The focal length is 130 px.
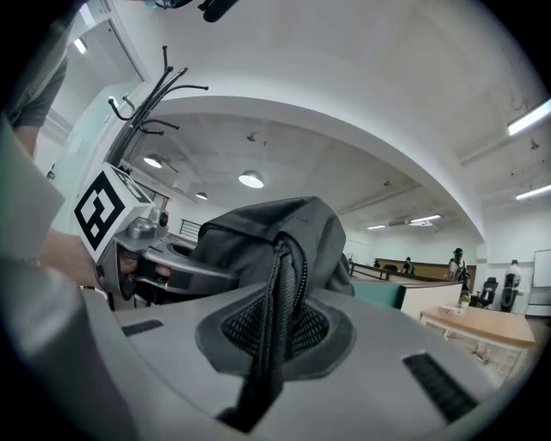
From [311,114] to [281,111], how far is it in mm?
243

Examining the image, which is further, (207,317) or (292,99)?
(292,99)

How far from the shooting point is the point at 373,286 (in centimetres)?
65.2

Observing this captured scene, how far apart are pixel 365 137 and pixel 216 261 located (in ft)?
4.493

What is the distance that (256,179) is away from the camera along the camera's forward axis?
2406mm

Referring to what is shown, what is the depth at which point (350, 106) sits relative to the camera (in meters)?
0.894

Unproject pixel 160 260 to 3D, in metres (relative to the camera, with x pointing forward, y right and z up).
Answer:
(0.091, -0.108, -0.037)

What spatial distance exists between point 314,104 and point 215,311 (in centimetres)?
131.5

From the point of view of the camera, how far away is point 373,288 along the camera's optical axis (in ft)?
2.132

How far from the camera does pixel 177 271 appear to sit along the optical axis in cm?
10.0

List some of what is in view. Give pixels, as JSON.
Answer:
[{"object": "bag", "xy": [268, 228]}, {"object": "mesh strap", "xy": [280, 285]}]

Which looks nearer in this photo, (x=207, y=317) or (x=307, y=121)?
(x=207, y=317)

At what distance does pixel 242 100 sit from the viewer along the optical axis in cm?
83.4

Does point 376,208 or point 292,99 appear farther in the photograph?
point 376,208

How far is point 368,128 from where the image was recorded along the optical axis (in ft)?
2.824

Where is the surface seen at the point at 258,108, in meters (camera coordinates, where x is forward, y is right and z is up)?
(0.898, -0.174, 0.946)

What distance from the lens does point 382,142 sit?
0.878 meters

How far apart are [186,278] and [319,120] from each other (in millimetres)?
1262
